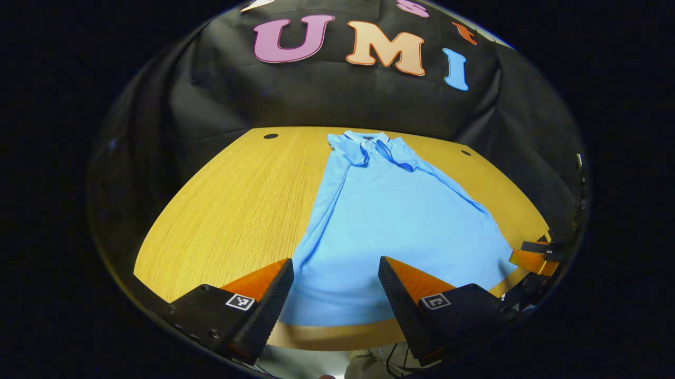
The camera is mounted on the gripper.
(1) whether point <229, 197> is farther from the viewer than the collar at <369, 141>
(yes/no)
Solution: No.
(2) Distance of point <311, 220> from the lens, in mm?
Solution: 237 millimetres.
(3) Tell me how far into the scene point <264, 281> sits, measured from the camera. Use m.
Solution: 0.097 metres.
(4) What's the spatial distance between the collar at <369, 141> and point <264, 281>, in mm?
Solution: 489 millimetres.
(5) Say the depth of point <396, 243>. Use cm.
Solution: 21.1 centimetres.
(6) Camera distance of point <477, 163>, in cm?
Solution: 46.8 centimetres.
